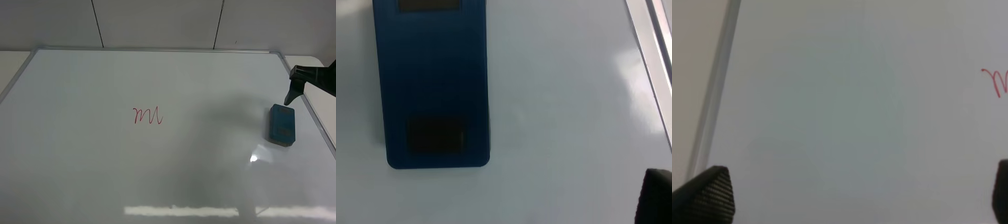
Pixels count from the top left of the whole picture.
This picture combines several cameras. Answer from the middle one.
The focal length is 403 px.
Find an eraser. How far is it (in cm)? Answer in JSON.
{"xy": [430, 58], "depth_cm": 19.6}
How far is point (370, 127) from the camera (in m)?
0.227
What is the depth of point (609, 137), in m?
0.223
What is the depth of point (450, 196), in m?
0.232
